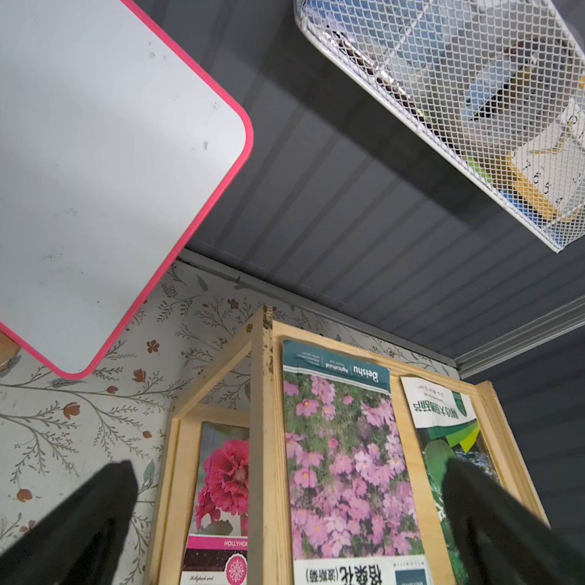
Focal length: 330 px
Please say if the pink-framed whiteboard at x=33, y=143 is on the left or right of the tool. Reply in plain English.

Easy: left.

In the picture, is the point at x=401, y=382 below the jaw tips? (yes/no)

No.

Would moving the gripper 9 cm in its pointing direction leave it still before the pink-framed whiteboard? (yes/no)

yes

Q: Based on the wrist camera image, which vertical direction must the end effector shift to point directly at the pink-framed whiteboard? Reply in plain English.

Up, in its own frame.

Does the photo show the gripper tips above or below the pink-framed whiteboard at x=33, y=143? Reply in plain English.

In the photo, the gripper tips are below the pink-framed whiteboard at x=33, y=143.

